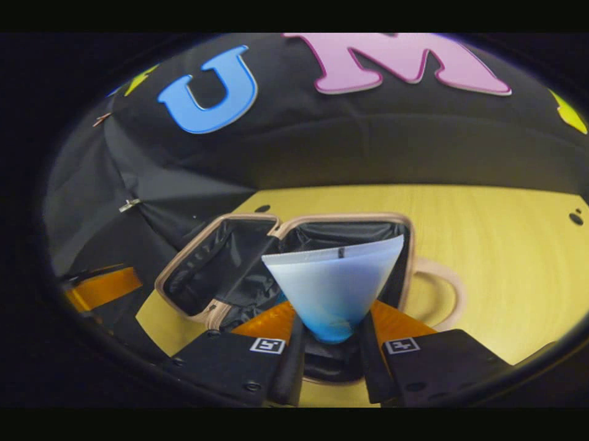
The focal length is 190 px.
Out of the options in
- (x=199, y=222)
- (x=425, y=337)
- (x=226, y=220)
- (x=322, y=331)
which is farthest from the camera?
(x=199, y=222)

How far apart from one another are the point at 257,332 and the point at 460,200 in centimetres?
45.0

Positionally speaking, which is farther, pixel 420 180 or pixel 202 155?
pixel 202 155

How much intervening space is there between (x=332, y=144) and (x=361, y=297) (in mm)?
401

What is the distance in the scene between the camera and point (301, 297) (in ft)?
0.263

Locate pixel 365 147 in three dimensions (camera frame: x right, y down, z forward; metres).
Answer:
(0.148, -0.191, 0.362)

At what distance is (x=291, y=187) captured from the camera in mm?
606

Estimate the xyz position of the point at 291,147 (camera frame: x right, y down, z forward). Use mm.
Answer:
(-17, -214, 443)

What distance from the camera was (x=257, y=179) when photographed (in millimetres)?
621

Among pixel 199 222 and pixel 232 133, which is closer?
pixel 232 133

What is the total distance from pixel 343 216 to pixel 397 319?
9.06 inches

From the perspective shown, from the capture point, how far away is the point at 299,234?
34.2cm

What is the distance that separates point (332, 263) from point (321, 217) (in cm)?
25.9

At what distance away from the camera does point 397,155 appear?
13.45 inches

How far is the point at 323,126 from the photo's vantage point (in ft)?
1.172

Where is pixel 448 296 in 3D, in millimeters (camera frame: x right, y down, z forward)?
(195, 111, 155)

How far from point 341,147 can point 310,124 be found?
9.8 cm

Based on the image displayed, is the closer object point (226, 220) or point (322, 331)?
point (322, 331)

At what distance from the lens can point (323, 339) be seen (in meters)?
0.104

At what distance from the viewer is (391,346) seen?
0.053m

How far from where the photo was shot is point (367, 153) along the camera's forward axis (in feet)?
1.228

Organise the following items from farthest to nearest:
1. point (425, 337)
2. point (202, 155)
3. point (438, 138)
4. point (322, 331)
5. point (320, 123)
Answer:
1. point (202, 155)
2. point (320, 123)
3. point (438, 138)
4. point (322, 331)
5. point (425, 337)

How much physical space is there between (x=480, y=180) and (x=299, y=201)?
49.7 centimetres
